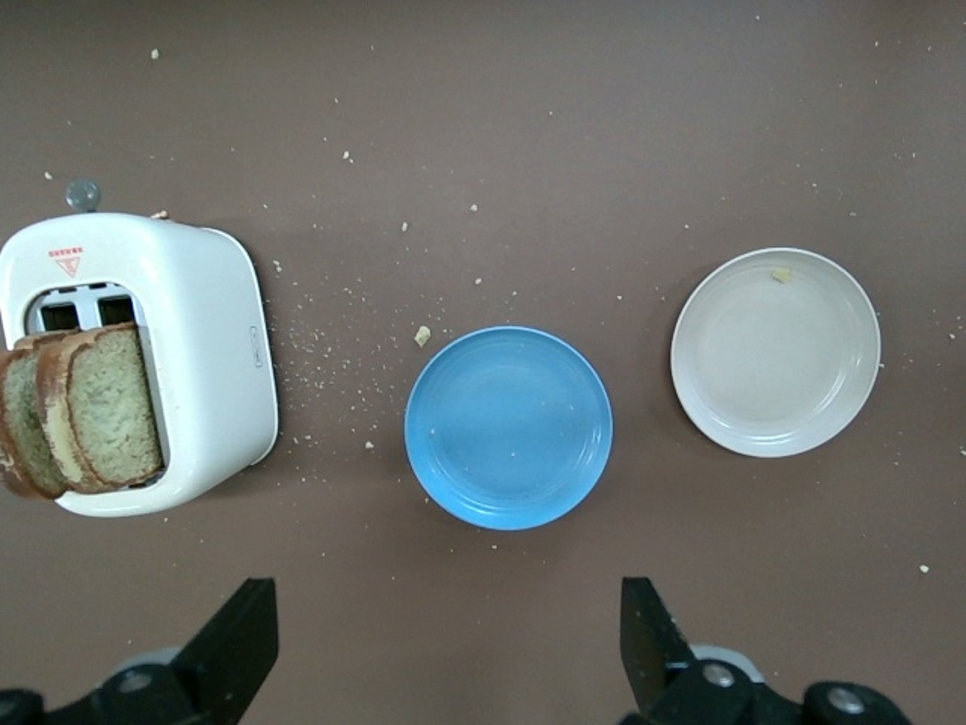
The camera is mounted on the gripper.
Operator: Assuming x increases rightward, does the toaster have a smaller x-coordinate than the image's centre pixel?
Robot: Yes.
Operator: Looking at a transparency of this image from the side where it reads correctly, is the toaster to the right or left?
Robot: Left.
